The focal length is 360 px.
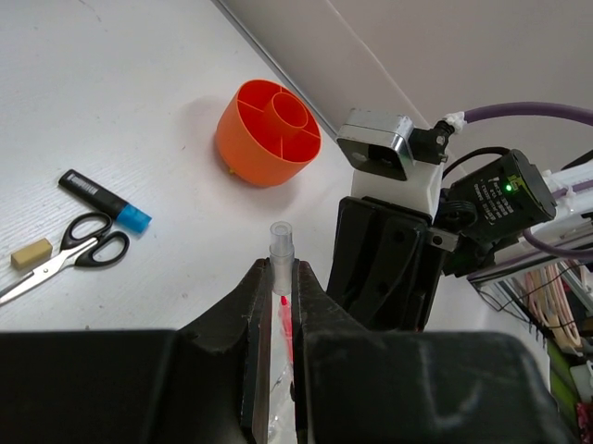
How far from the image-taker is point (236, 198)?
1.797 ft

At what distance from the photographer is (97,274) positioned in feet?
1.285

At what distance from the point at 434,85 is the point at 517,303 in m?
0.609

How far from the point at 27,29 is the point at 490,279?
94.8 cm

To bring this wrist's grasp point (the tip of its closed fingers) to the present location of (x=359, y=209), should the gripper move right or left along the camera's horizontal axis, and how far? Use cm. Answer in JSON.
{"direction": "right", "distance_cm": 4.4}

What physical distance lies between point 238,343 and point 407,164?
17.9 cm

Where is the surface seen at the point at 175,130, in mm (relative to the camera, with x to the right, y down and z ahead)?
(-182, -142, 532)

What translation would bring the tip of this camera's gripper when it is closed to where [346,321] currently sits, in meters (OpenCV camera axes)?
(0.017, 0.006, -0.065)

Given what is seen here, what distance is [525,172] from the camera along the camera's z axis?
25.5cm

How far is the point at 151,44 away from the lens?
22.59 inches

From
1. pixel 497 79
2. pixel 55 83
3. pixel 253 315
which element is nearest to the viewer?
pixel 253 315

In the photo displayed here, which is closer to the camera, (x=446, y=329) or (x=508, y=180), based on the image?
(x=508, y=180)

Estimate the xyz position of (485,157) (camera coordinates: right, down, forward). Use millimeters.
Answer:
(366, -136, 705)

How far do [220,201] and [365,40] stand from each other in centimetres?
44.1

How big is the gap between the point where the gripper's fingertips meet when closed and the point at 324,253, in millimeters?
463

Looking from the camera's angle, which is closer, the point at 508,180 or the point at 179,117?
the point at 508,180

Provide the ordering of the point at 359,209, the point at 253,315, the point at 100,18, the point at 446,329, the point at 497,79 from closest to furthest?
the point at 253,315
the point at 359,209
the point at 100,18
the point at 497,79
the point at 446,329

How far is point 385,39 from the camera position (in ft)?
2.242

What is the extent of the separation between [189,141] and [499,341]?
55.5cm

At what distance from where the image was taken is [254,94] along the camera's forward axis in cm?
55.3

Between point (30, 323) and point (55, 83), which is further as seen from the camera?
point (55, 83)

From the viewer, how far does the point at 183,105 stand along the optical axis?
56.2 cm

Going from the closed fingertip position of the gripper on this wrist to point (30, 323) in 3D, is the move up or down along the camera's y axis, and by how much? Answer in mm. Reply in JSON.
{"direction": "down", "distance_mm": 75}

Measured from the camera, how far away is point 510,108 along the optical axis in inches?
8.17

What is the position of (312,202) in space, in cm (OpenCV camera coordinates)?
(2.4, -4.5, 64.5)

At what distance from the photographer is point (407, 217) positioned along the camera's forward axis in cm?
22.0

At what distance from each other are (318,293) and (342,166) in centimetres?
66.0
